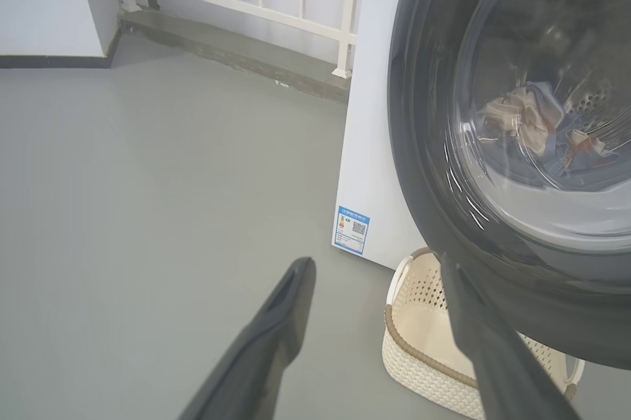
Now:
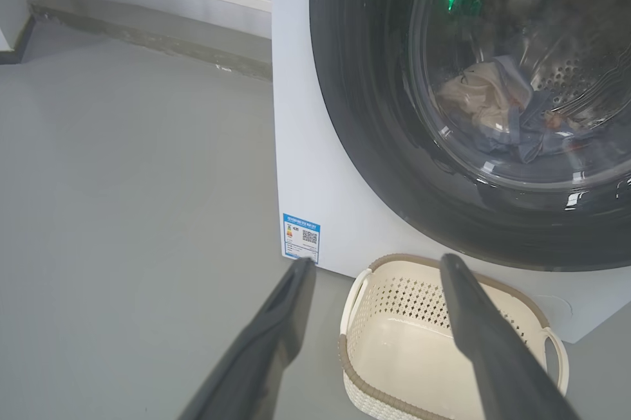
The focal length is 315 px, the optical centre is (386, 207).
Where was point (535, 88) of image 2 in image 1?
[567, 111]
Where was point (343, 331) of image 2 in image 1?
[389, 302]
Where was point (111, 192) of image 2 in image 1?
[187, 181]
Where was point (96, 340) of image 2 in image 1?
[176, 299]
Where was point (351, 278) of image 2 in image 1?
[389, 269]
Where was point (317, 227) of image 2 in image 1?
[367, 219]
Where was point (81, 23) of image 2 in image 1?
[161, 37]
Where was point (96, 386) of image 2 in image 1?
[176, 335]
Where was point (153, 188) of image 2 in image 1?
[222, 180]
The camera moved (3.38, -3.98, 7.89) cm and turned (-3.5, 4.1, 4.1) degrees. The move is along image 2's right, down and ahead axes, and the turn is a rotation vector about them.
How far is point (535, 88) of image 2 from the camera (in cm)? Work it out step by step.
In image 1: (567, 111)
Lens distortion: small
With the camera's turn undone = (567, 111) rotated by (3.5, -4.1, -4.1) degrees = (534, 82)
Shift in y = 82 - 88 = -6 px, too small to triangulate
Depth ≈ 38.7 cm
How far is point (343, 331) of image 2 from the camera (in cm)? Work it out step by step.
In image 1: (389, 302)
Lens distortion: small
With the camera's turn undone = (389, 302) rotated by (3.5, -4.1, -4.1) degrees = (373, 282)
Shift in y = 282 - 331 = -49 px
Pixels from centre = 282 - 207 = 75 px
Depth = (focal length · move down - pixels from centre · move ahead) / shift = (315 · (-3.98) - 75 · 7.89) / (-49) = (-1253.7 - 591.75) / (-49) = -1845.45 / (-49) = 37.7 cm
